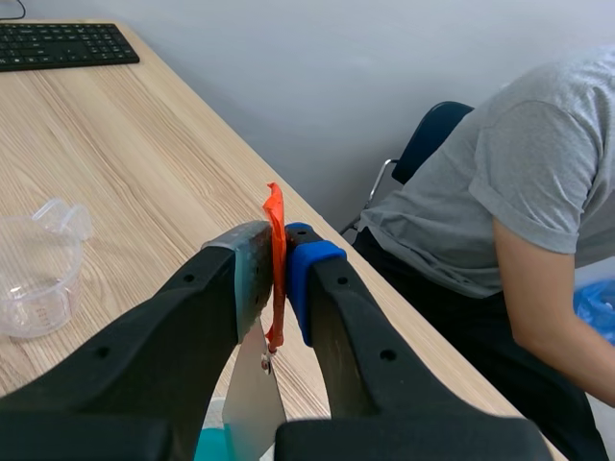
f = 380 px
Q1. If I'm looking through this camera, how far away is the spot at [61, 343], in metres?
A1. roughly 0.361 metres

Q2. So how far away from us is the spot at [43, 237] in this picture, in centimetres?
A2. roughly 41.7 centimetres

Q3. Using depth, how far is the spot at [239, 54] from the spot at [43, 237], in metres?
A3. roughly 0.583 metres

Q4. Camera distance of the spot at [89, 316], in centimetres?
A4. roughly 38.5 centimetres

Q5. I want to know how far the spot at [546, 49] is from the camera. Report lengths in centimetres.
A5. roughly 82.4 centimetres

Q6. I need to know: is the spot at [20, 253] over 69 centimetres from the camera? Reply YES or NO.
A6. NO

